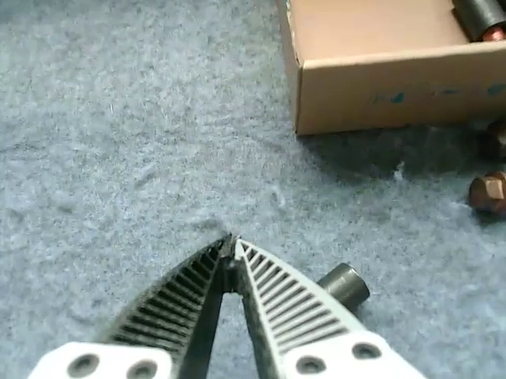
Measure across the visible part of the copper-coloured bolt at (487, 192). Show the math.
Actual size ~ 1.7 cm
Edges: (487, 174), (487, 212)
Size in the image = 212 - 174 = 38 px
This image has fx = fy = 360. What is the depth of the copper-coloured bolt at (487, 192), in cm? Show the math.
Depth = focal length * actual size / size in the image = 360 * 1.7 / 38 = 16.1 cm
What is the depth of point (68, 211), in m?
0.186
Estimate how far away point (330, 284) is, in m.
0.146
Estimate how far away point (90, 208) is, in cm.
18.5
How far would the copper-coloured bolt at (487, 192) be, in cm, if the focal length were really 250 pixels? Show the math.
Depth = focal length * actual size / size in the image = 250 * 1.7 / 38 = 11.2 cm
